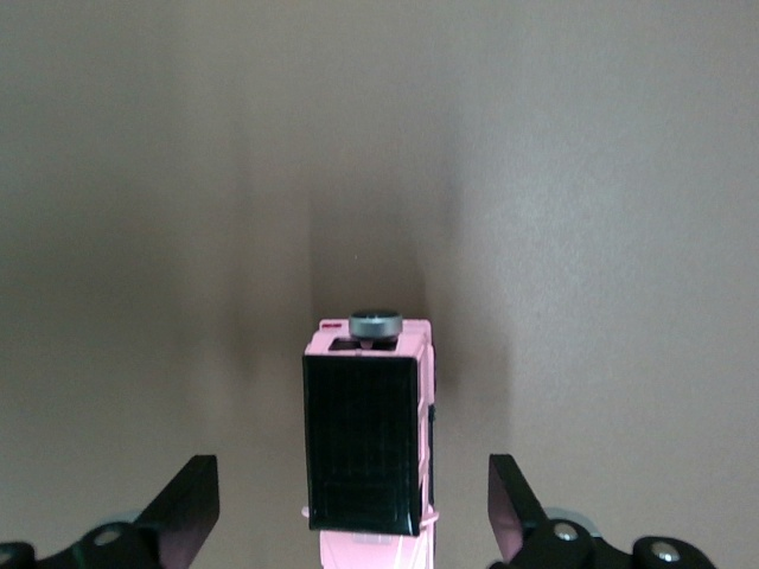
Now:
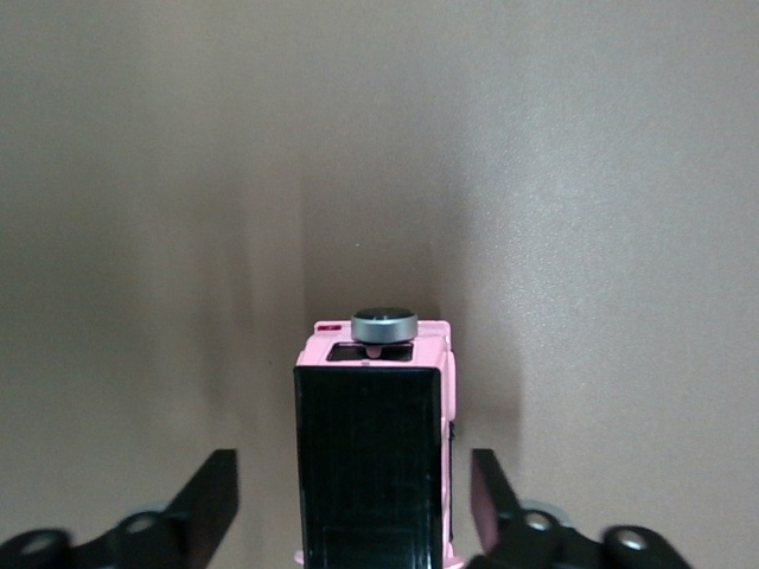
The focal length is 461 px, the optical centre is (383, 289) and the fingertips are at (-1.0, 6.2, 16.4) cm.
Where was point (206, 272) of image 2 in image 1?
[228, 274]
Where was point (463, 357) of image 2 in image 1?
[454, 342]
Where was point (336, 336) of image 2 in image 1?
[336, 331]
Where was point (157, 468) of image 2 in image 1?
[188, 443]
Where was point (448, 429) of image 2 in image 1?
[428, 408]
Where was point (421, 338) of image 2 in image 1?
[405, 334]
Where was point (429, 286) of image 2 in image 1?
[424, 281]
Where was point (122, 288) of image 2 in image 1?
[157, 289]
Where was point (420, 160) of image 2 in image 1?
[418, 164]
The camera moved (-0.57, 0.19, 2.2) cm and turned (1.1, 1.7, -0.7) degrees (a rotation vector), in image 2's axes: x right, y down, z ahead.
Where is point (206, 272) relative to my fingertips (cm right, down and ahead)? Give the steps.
Match in image 1: (228, 274)
Lens distortion: small
With the camera's turn undone = (228, 274) rotated by (-1.1, -1.7, 0.7) degrees = (213, 281)
Parallax in y = 281 − 272 = 9 px, too small to triangulate
Estimated depth ≈ 18.0 cm
Right of the camera = (x − centre x) × depth / focal length = (206 − 383) × 18.0 / 461 = -6.9 cm
Down from the camera = (y − centre y) × depth / focal length = (272 − 289) × 18.0 / 461 = -0.7 cm
Offset = (right, down, depth) − fingertips = (-6.9, -0.7, 18.0) − (-1.0, 6.2, 16.4) = (-5.9, -6.9, 1.6) cm
If I closed now, would that point be between the fingertips? no
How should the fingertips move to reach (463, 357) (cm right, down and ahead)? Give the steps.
Match in image 1: (454, 342)
Lens distortion: small
With the camera's turn undone = (454, 342) rotated by (-1.1, -1.7, 0.7) degrees = (440, 352)
Parallax in x = 440 − 463 = -23 px
Pixels from centre = 440 − 383 = 57 px
Depth = (focal length × move right − pixels from centre × move ahead) / parallax = (461 × (-0.57) − 57 × 2.2) / (-23) = (-262.77 − 125.4) / (-23) = -388.17 / (-23) = 16.9 cm
Right of the camera = (x − centre x) × depth / focal length = (463 − 383) × 16.9 / 461 = 2.9 cm
Down from the camera = (y − centre y) × depth / focal length = (357 − 289) × 16.9 / 461 = 2.5 cm
Offset = (right, down, depth) − fingertips = (2.9, 2.5, 16.9) − (-1.0, 6.2, 16.4) = (3.9, -3.7, 0.5) cm
If I closed now, would that point be between the fingertips? no
